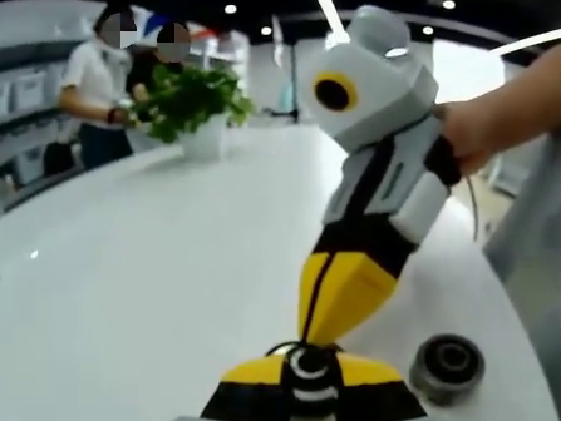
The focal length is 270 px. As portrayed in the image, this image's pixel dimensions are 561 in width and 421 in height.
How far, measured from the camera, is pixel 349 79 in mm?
134

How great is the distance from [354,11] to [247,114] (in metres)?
4.26

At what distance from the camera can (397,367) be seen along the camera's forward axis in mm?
122

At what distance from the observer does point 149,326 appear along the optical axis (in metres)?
0.16

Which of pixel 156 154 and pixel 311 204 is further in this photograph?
pixel 156 154

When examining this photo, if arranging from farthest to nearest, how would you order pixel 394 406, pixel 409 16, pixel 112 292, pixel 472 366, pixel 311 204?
pixel 409 16 → pixel 311 204 → pixel 112 292 → pixel 472 366 → pixel 394 406

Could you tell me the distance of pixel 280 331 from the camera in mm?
160

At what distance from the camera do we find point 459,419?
8.0 cm

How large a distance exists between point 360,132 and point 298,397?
0.15 meters

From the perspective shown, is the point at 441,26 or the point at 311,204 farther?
the point at 441,26

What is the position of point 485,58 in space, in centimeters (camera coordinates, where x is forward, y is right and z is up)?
(342.6, 384.8, 312.7)

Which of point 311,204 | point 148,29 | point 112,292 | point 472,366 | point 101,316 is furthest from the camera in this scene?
point 148,29

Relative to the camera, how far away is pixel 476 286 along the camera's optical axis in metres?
0.18

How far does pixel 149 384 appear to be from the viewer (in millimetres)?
119

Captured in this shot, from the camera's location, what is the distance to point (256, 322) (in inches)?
6.64

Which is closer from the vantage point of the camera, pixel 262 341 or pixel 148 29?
pixel 262 341

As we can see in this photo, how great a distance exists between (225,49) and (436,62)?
12.473 feet

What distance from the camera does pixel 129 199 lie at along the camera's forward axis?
0.46 metres

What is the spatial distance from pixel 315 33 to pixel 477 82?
3.32 metres

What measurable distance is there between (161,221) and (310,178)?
0.905 ft

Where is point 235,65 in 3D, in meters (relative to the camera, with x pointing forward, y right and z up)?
(3.907, -0.784, 2.389)

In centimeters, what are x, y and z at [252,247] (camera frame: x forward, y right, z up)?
(26.4, -2.8, -3.7)

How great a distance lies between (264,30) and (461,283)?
549.2 cm
